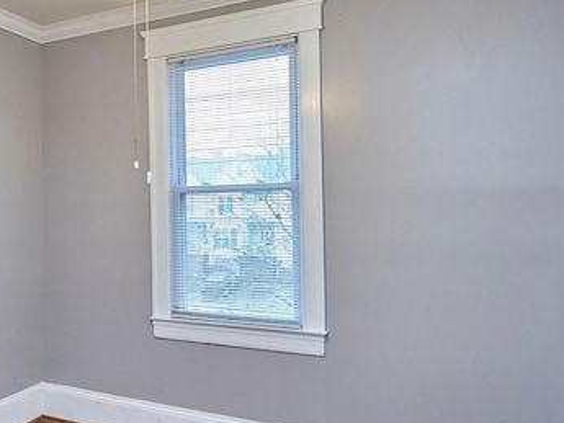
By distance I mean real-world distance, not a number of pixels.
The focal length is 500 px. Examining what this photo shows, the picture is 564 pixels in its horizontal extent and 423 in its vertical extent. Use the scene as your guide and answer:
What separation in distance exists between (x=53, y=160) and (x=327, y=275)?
6.41 feet

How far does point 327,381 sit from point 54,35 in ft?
8.94

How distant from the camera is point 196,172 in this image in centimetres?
290

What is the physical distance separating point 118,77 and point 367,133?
60.8 inches

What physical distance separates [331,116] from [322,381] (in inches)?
53.6

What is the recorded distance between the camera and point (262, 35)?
2.72 meters

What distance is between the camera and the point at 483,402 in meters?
2.41

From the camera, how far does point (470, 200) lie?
2.45 metres

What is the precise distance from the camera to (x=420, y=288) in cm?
250

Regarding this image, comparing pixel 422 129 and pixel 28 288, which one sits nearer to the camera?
pixel 422 129

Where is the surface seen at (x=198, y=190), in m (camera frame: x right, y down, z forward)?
(-0.49, -0.12, 2.87)

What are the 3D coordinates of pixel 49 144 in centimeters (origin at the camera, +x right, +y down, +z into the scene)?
(-156, -45, 316)

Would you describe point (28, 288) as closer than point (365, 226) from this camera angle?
No

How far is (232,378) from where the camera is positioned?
9.04 feet

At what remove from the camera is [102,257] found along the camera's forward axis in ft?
9.93

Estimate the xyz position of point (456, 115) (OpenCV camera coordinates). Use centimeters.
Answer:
(77, -44, 247)

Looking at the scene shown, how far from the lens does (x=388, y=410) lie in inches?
99.5

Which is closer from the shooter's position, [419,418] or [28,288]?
[419,418]

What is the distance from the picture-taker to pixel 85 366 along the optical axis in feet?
9.99

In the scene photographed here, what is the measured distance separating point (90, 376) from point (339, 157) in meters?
2.06

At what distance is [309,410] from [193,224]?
1.20 m
